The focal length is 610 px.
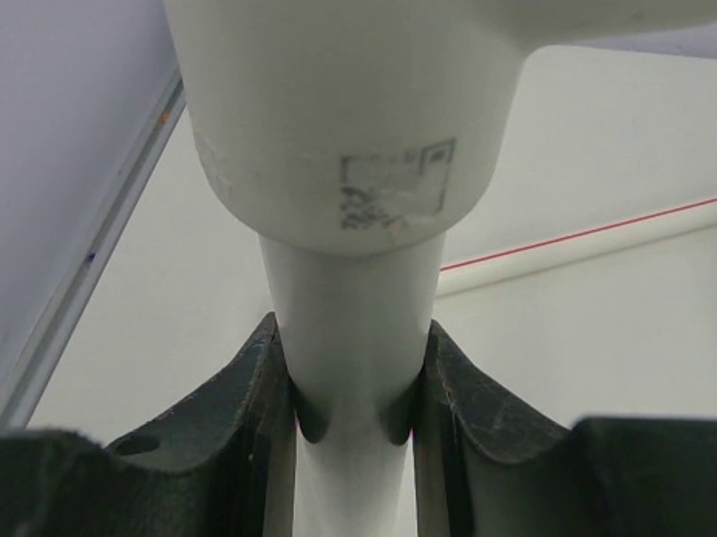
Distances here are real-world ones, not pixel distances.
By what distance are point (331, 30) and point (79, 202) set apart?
0.54 metres

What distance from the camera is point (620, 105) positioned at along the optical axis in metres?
0.58

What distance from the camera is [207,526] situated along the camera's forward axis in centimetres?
5.8

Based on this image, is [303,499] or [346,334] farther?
[303,499]

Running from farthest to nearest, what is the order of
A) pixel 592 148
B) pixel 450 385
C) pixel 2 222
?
pixel 592 148, pixel 2 222, pixel 450 385

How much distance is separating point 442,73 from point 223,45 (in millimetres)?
23

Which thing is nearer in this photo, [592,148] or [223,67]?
[223,67]

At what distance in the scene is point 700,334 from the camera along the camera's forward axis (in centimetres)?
43.7

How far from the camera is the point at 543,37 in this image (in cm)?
6.1

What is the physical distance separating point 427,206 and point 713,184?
1.778ft

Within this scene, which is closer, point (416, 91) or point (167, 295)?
point (416, 91)

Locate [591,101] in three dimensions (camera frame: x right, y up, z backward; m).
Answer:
(0.229, 0.165, -0.587)

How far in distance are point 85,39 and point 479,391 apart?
0.53m

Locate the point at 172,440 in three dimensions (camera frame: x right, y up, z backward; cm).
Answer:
(-2.3, -2.1, -7.5)

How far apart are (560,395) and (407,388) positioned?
0.33m

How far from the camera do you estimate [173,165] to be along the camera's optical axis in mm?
550

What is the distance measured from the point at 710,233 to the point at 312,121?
516 mm

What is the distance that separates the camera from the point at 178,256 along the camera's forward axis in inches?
19.34

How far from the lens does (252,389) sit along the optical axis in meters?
0.10

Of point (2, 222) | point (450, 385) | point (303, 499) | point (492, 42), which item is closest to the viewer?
point (492, 42)

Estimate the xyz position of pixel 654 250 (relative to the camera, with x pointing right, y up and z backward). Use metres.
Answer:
(0.238, 0.014, -0.481)

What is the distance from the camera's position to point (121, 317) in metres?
0.46

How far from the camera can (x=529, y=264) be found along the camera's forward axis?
46.5 centimetres
